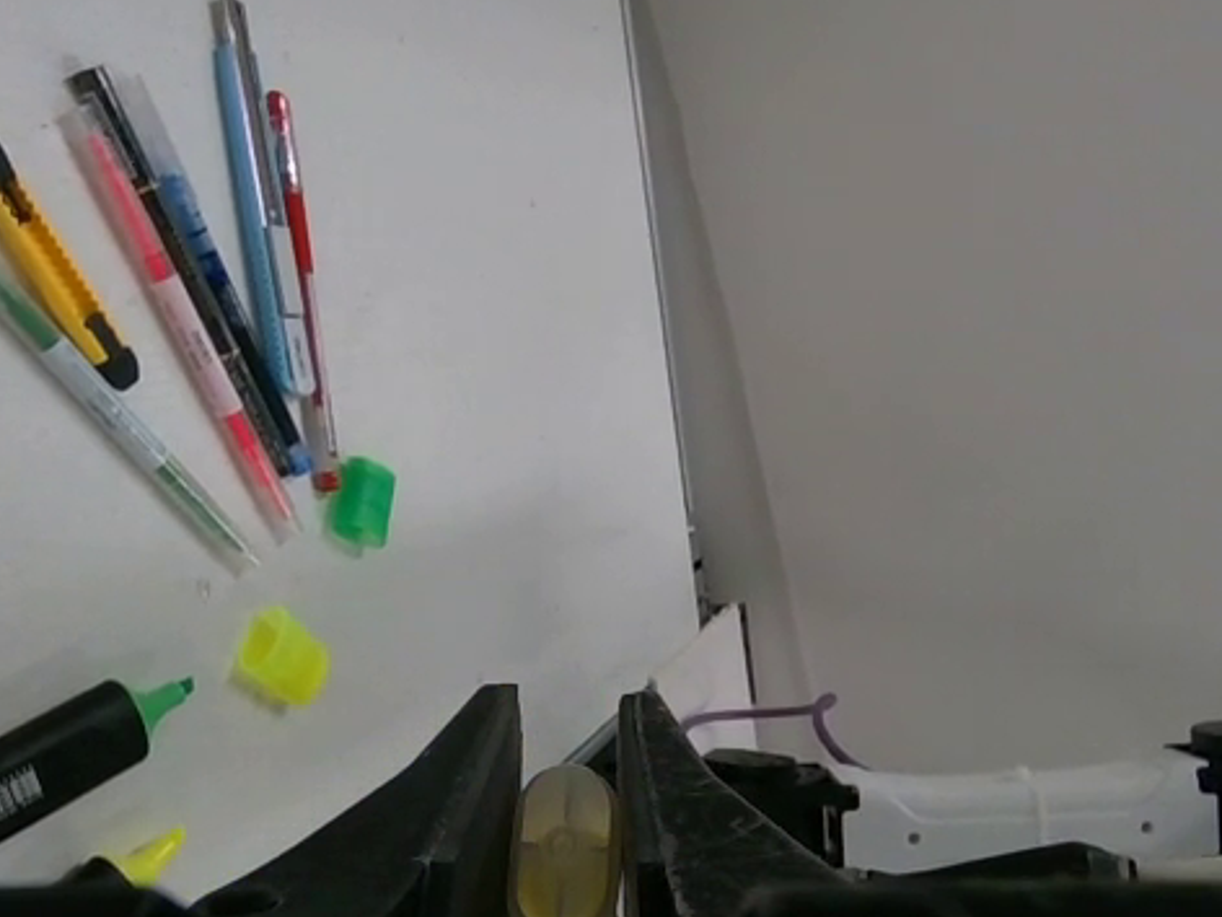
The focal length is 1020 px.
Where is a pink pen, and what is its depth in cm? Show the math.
Position in the image: (97, 159)
Edge pixels: (73, 110), (290, 531)
Span in the image = √((290 - 73)² + (531 - 110)²) = 474 px
Physical span ≈ 15.1 cm
Depth = focal length × physical span / span in the image = 1020 × 15.1 / 474 = 32.5 cm
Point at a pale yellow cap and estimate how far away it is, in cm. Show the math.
Position in the image: (280, 664)
Edge pixels: (249, 630), (317, 694)
Span in the image = √((317 - 249)² + (694 - 630)²) = 93 px
Physical span ≈ 3.4 cm
Depth = focal length × physical span / span in the image = 1020 × 3.4 / 93 = 37.3 cm
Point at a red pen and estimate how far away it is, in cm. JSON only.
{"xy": [317, 410], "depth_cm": 39.3}
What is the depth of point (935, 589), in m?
0.824
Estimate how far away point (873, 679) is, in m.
0.859
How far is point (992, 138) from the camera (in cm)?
72.5
